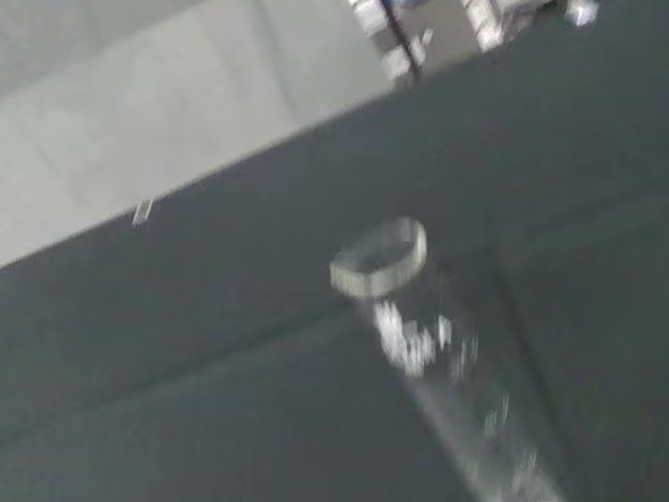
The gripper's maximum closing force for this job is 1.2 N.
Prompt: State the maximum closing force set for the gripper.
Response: The maximum closing force is 1.2 N.

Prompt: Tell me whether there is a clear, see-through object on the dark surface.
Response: Yes, there is a clear, see-through object on the dark surface.

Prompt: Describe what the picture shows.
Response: A blurry, tilted view shows a clear tube-like container with a pale rim on a dark grey surface, with a lighter grey area and some partly visible clutter at the top.

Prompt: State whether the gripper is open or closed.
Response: I can't tell, because the gripper's fingers aren't clearly visible in the photo.

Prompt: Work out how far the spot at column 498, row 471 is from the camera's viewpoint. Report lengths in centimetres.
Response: 26.7

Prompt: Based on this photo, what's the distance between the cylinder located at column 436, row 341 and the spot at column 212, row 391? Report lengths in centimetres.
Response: 35.5

